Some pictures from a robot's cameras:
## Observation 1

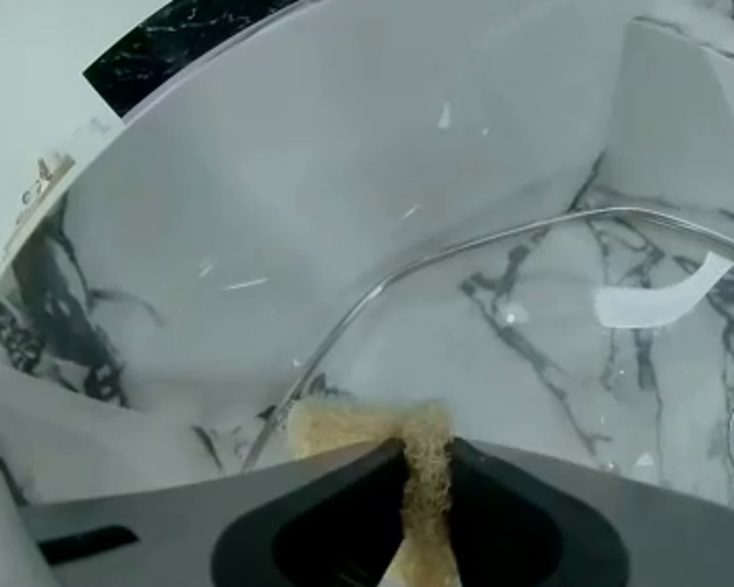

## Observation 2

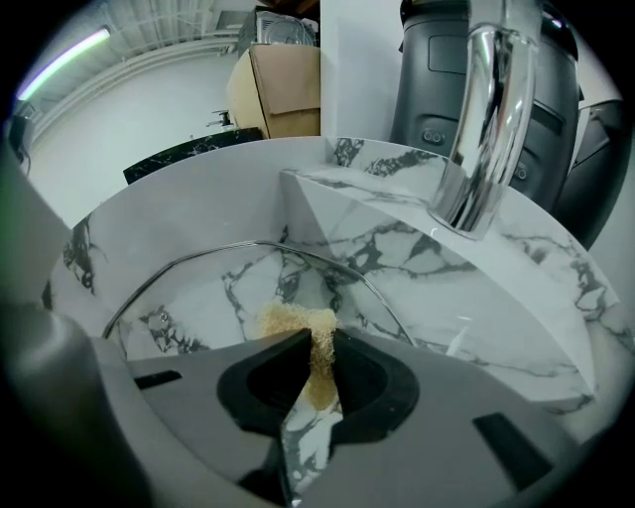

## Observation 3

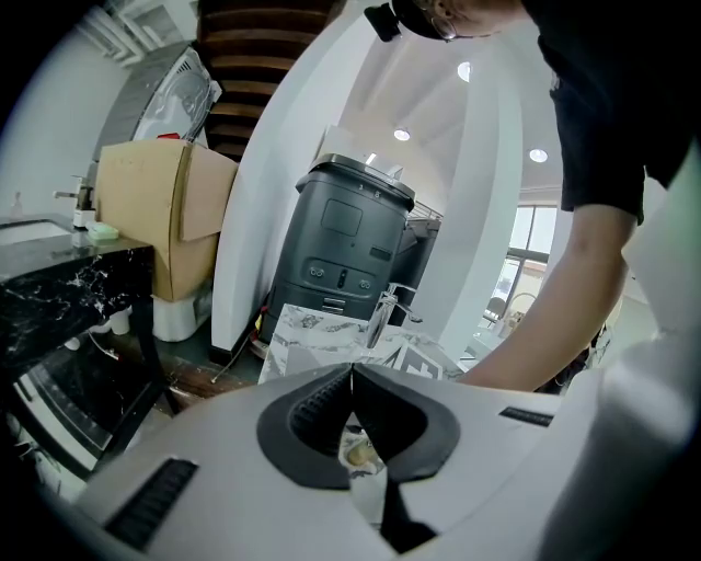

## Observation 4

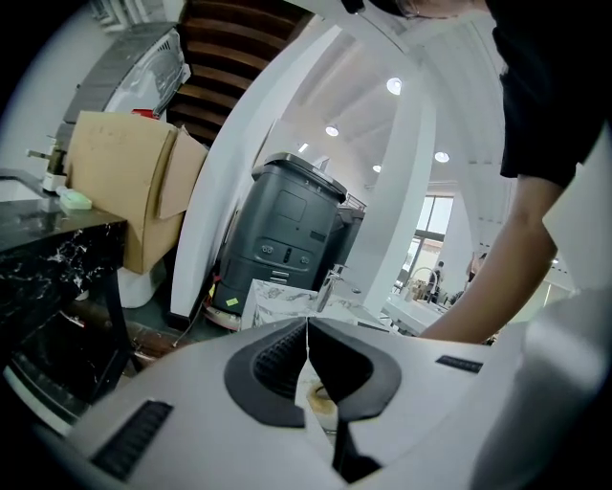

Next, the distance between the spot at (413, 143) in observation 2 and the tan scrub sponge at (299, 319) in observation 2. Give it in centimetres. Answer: approx 52.1 centimeters
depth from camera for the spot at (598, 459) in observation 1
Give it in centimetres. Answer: 12.0 centimeters or so.
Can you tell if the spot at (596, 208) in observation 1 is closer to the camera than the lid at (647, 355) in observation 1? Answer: No.
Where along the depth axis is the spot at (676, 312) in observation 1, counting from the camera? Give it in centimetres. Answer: 13.2 centimeters or so.
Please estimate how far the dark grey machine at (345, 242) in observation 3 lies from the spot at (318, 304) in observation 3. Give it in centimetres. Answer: Approximately 29.4 centimeters.
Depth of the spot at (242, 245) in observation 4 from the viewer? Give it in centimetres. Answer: Depth: 69.6 centimeters.
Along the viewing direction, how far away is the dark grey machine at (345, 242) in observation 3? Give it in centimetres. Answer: That's 68.8 centimeters.
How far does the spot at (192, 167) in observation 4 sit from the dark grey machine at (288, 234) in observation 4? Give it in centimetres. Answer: My estimate is 51.6 centimeters.
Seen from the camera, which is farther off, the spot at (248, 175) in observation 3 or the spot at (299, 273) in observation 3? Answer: The spot at (299, 273) in observation 3, I'd say.
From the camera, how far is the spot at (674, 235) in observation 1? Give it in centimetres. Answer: It's roughly 13.7 centimeters from the lens.
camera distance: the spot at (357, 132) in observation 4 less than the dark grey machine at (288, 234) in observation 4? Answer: No.
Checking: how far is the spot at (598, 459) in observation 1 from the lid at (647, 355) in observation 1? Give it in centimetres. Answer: Straight line: 6.5 centimeters.
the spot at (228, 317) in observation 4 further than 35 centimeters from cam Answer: Yes.
